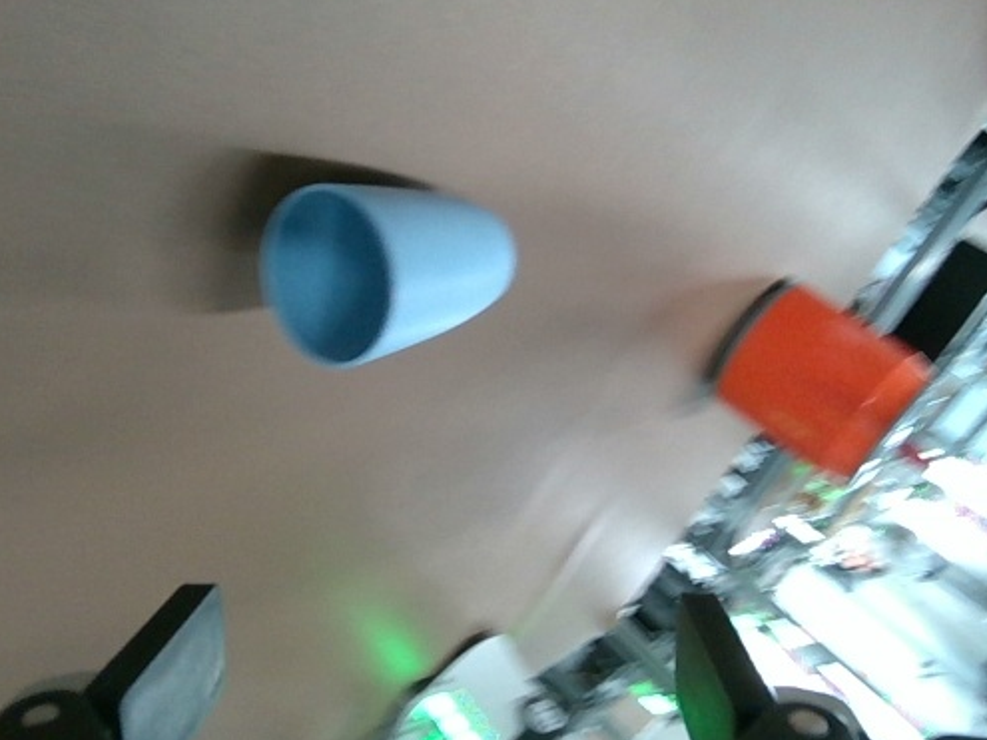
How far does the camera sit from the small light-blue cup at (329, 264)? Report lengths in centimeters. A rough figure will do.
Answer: It's about 34 cm away.
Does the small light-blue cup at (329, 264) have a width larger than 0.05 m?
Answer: Yes.
